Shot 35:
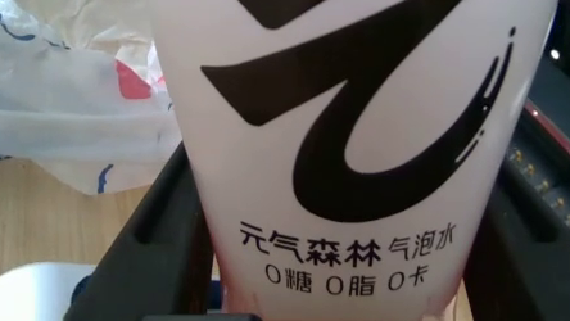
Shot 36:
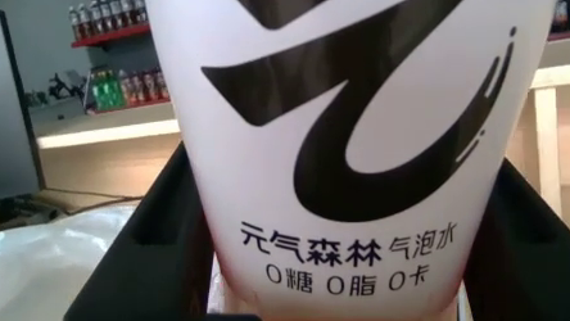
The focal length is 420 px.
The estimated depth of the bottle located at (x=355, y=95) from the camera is 2.3 inches.
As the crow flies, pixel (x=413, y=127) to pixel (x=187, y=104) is 1.4 inches.
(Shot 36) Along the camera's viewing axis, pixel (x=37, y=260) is 15.4 inches out.
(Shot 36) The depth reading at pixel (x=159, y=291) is 2.8 inches.
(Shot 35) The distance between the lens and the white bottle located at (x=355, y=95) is 2.3 inches.
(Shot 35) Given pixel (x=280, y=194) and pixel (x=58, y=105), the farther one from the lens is pixel (x=58, y=105).
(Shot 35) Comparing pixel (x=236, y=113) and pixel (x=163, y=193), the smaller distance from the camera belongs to pixel (x=236, y=113).
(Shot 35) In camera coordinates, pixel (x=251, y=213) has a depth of 2.9 inches.
